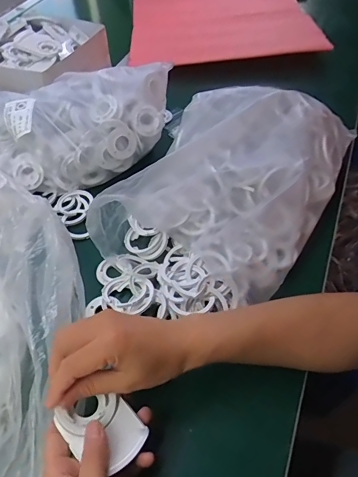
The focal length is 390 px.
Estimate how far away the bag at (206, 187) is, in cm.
51.8
